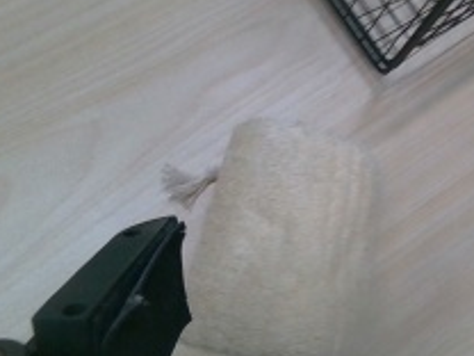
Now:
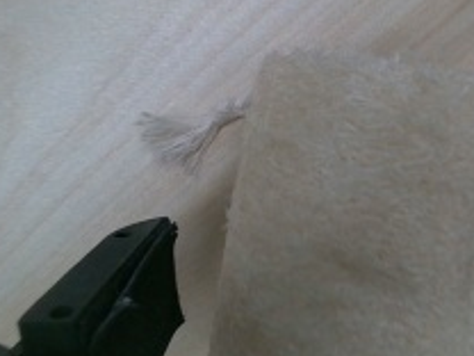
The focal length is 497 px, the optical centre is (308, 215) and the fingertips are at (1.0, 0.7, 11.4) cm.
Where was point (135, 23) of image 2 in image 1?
[170, 122]
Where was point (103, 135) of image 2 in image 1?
[139, 179]
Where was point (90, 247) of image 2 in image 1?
[101, 246]
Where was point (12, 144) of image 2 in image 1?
[83, 180]
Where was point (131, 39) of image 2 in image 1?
[166, 130]
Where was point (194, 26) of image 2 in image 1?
[202, 126]
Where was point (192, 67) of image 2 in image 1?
[198, 147]
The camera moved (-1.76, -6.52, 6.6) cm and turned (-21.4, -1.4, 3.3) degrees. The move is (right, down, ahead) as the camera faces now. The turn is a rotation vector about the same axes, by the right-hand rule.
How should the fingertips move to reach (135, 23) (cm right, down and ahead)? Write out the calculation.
In image 1: (170, 122)
Lens distortion: small
With the camera's turn undone = (170, 122) rotated by (21.4, 1.4, -3.3) degrees = (151, -84)
Disparity in y = -84 - 23 = -107 px
Pixels from centre = -84 - 215 = -299 px
Depth = (focal length * move down - pixels from centre * move ahead) / disparity = (497 * (-6.52) - (-299) * 6.6) / (-107) = (-3240.44 - (-1973.4)) / (-107) = -1267.04 / (-107) = 11.8 cm
Right of the camera = (x - centre x) * depth / focal length = (135 - 308) * 11.8 / 497 = -4.1 cm
Down from the camera = (y - centre y) * depth / focal length = (23 - 215) * 11.8 / 497 = -4.6 cm
Offset = (right, down, depth) - fingertips = (-4.1, -4.6, 11.8) - (1.0, 0.7, 11.4) = (-5.1, -5.3, 0.4) cm
Is that point where the fingertips would close? no
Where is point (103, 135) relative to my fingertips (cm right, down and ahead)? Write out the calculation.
In image 1: (139, 179)
Lens distortion: small
With the camera's turn undone = (139, 179) rotated by (21.4, 1.4, -3.3) degrees = (129, -10)
Disparity in y = -10 - 135 = -145 px
Pixels from centre = -10 - 215 = -225 px
Depth = (focal length * move down - pixels from centre * move ahead) / disparity = (497 * (-6.52) - (-225) * 6.6) / (-145) = (-3240.44 - (-1485)) / (-145) = -1755.44 / (-145) = 12.1 cm
Right of the camera = (x - centre x) * depth / focal length = (103 - 308) * 12.1 / 497 = -5.0 cm
Down from the camera = (y - centre y) * depth / focal length = (135 - 215) * 12.1 / 497 = -1.9 cm
Offset = (right, down, depth) - fingertips = (-5.0, -1.9, 12.1) - (1.0, 0.7, 11.4) = (-6.0, -2.6, 0.7) cm
Is that point where the fingertips would close? no
